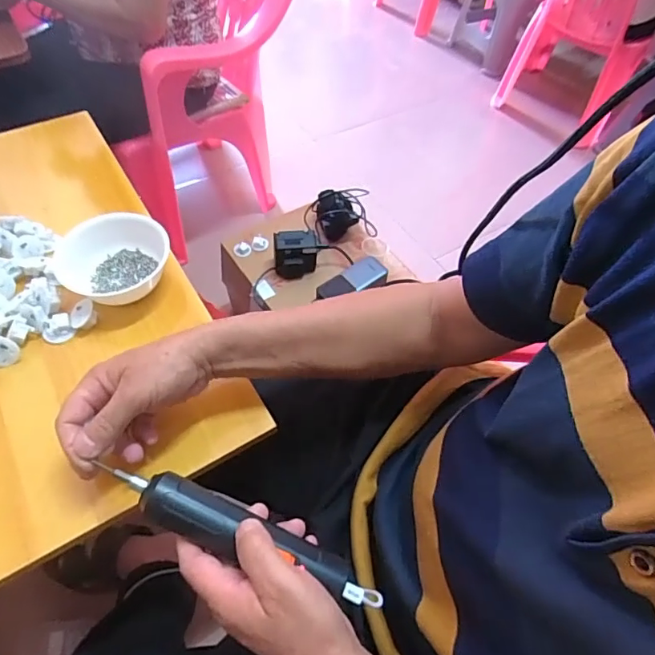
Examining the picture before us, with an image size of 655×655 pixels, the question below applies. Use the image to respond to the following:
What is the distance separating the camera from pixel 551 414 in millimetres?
289

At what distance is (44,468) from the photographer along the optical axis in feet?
1.379

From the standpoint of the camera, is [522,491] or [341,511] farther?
[341,511]

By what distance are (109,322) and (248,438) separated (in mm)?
201

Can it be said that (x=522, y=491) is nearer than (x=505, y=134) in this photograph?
Yes

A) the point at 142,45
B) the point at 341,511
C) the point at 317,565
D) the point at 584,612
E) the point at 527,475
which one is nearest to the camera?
the point at 584,612

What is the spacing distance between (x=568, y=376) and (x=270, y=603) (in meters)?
0.229

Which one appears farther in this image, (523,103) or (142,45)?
(523,103)

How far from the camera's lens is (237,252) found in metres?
0.923

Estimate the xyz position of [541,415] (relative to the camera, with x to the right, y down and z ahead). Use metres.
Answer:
(0.129, 0.053, 0.297)

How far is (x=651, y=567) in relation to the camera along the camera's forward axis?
219 mm

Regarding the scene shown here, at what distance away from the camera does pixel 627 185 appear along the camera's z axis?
0.830 ft

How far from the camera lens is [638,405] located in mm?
236

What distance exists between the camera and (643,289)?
24.2 centimetres

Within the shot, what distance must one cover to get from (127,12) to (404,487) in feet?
2.706

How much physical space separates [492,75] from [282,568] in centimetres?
195.9

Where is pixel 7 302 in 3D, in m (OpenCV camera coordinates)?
(-0.336, -0.026, 0.497)

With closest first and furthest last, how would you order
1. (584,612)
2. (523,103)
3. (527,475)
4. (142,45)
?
(584,612) → (527,475) → (142,45) → (523,103)

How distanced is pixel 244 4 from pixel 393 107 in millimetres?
764

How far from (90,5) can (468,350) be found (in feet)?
2.677

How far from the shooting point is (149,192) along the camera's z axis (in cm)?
106.1

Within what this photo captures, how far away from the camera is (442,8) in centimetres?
198.3

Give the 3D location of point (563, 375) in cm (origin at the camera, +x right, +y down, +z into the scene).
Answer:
(13.9, 2.8, 28.9)
